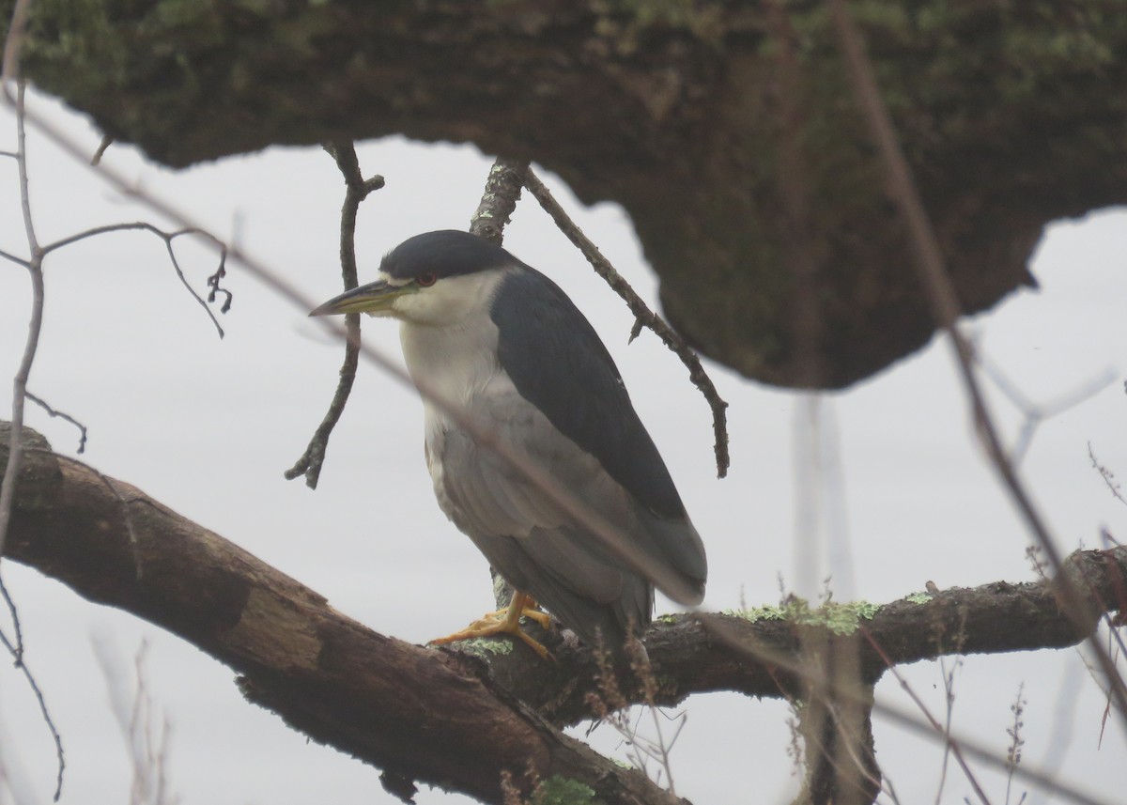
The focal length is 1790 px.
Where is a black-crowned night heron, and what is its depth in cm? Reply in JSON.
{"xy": [543, 420], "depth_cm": 188.6}
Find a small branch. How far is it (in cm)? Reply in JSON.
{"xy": [350, 321], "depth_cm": 188.6}
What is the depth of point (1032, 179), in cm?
109.7
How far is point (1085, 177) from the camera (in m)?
1.096
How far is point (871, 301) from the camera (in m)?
1.122
